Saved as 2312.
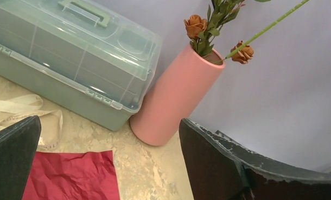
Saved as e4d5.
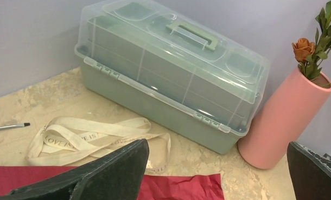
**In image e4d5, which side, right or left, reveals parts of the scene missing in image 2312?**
Left.

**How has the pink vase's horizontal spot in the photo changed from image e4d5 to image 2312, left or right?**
Left.

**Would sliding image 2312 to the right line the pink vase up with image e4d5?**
Yes.

